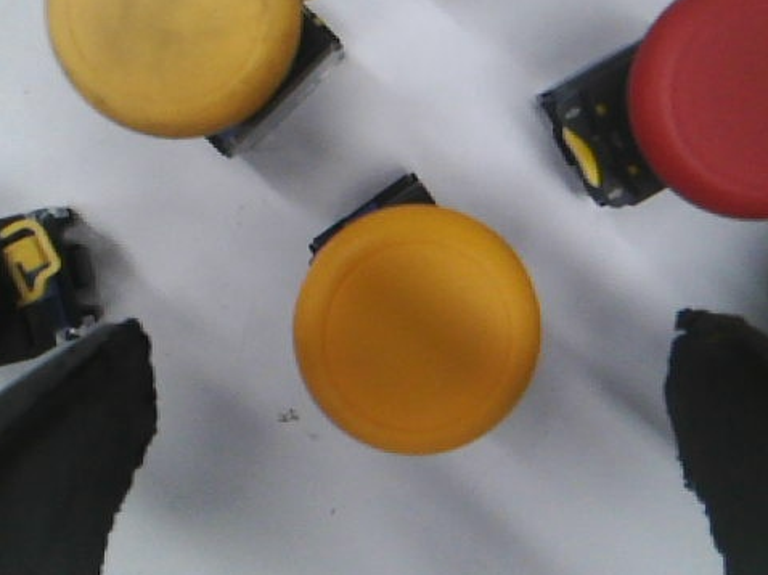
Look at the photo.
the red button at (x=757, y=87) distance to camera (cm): 12.1
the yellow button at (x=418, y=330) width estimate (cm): 3.8
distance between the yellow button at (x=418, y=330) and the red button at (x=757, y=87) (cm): 6.3
